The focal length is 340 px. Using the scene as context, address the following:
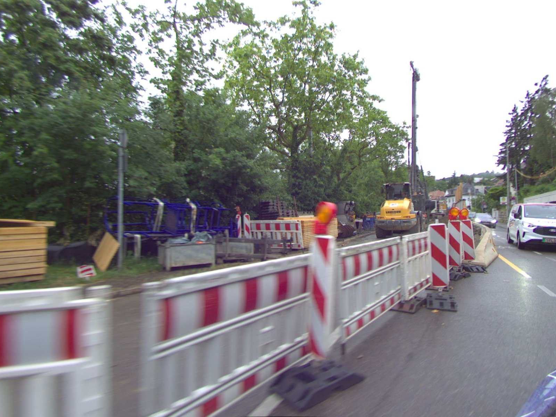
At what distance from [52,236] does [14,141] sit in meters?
2.39

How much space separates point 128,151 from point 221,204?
322 centimetres

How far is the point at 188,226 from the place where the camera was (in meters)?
9.72

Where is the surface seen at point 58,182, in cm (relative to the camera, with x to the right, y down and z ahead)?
(-570, -64, 904)

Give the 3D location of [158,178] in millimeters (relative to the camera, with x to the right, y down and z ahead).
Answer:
(-3022, -741, 8735)

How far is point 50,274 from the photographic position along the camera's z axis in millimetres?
7077

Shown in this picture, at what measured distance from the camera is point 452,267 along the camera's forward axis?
323 inches

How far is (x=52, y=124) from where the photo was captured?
7731mm

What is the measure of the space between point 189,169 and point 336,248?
6.67 metres

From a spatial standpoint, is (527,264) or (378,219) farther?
(378,219)

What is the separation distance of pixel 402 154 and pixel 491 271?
53.3 meters

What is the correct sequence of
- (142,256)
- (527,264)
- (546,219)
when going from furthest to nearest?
(546,219) → (527,264) → (142,256)

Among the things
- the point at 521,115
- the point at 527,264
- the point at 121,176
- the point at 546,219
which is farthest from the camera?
the point at 521,115

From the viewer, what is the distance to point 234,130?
36.8 ft

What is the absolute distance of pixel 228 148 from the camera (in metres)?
11.3

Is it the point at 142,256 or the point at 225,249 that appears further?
the point at 225,249

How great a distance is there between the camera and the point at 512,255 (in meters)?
11.7

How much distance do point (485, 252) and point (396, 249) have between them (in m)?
6.39

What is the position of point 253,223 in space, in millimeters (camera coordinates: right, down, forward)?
(-903, 534, 12611)

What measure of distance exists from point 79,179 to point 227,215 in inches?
211

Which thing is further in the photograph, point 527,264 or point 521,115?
point 521,115

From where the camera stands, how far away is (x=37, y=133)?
7.86 meters

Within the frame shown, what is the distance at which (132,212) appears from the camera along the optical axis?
369 inches
